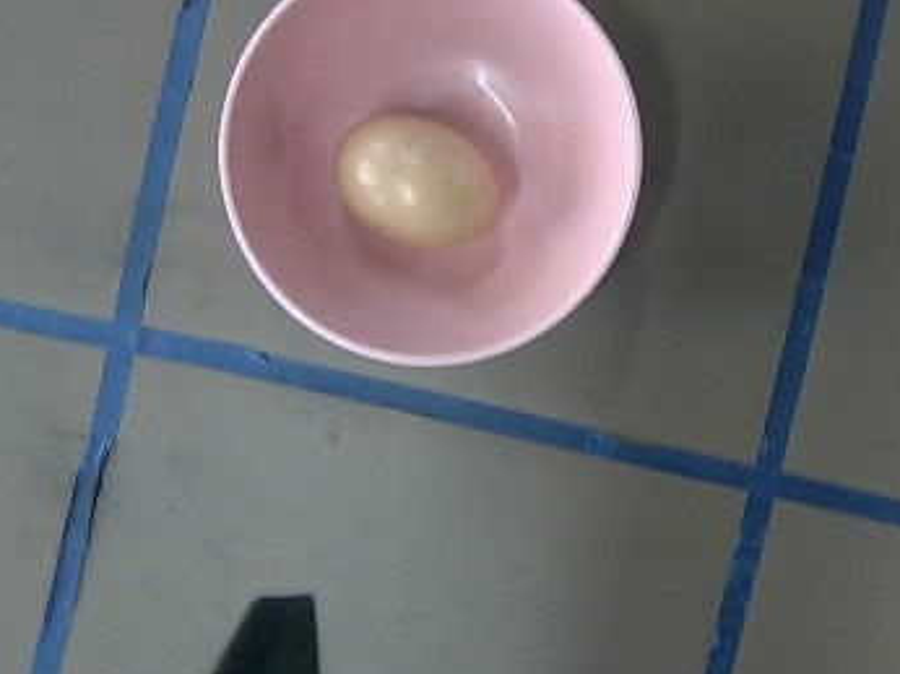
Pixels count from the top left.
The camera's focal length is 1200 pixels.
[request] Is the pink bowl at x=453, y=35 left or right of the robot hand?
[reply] left
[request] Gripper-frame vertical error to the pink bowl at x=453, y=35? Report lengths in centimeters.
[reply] 8.3 cm up
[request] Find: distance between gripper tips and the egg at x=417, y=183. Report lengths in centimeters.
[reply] 26.6 cm
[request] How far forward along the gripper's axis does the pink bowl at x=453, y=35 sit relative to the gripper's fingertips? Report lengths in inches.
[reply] 10.7 in
